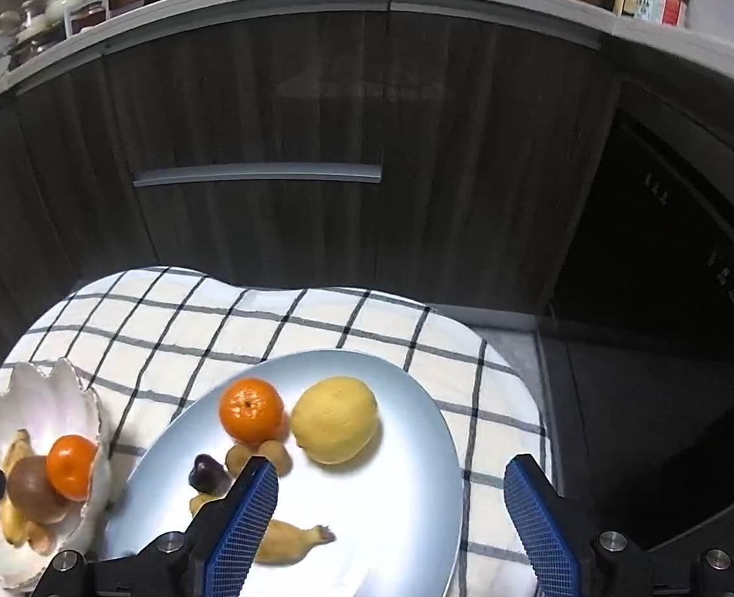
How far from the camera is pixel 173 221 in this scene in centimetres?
88.4

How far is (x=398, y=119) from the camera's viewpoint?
2.205 feet

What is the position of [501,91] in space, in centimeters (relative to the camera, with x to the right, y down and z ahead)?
(22.4, -37.0, 60.0)

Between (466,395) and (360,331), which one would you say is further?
(360,331)

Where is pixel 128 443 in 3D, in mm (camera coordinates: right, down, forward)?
(-204, 113, 276)

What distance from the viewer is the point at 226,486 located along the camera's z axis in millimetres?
247

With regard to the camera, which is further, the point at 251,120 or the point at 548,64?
the point at 251,120

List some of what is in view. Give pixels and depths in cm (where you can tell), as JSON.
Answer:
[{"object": "lemon", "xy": [334, 420], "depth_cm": 23.8}, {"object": "dark plum", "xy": [208, 472], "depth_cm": 23.6}, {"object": "black-and-white checked cloth", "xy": [229, 325], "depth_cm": 37.2}, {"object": "white shell-shaped bowl", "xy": [29, 403]}, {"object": "banana", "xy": [291, 539], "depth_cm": 20.7}, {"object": "pale blue plate", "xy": [320, 596], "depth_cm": 19.4}]

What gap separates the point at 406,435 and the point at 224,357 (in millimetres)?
179

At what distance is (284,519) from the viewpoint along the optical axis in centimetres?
23.4

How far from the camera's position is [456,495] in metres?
0.225

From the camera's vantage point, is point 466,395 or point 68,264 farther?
point 68,264

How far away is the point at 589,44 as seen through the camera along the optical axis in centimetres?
49.8

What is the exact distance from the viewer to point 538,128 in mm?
632

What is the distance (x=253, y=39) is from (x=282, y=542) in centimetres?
74.4

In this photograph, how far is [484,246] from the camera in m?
0.825

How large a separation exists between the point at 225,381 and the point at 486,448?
0.210 meters

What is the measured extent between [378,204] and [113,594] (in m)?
0.794
